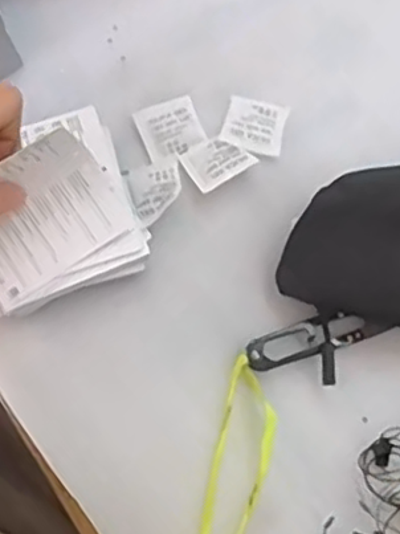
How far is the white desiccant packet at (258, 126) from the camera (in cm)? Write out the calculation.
Opposite edges: (224, 119), (283, 133)
Actual size ≈ 3.9 cm
Size in the image = sqrt((283 - 224)^2 + (133 - 119)^2) = 61 px
Focal length ≈ 760 px
Distance from the camera = focal length * actual size / size in the image = 760 * 3.9 / 61 = 48.6 cm
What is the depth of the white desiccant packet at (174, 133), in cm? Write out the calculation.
Opposite edges: (141, 140), (197, 116)
Actual size ≈ 3.9 cm
Size in the image = sqrt((197 - 141)^2 + (140 - 116)^2) = 61 px
Distance from the camera = focal length * actual size / size in the image = 760 * 3.9 / 61 = 48.6 cm
